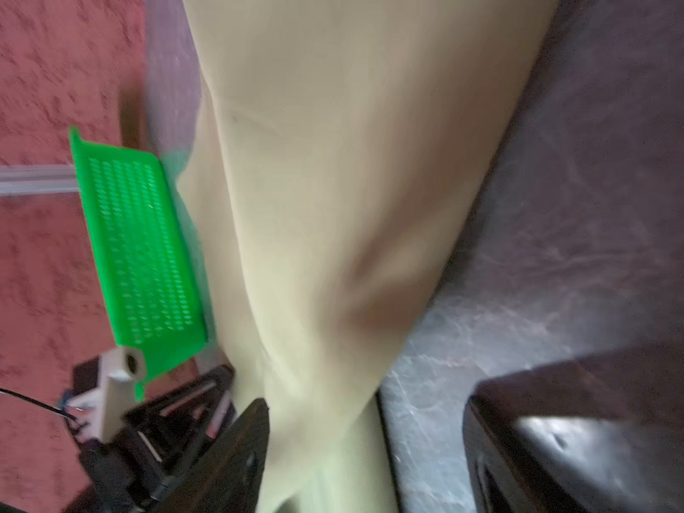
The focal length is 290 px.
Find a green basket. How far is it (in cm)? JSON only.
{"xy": [141, 255], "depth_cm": 40.2}
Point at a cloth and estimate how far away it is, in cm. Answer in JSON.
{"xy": [360, 100], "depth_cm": 8.8}
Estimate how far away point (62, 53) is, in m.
0.393
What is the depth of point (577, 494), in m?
0.076
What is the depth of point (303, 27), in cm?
9.3
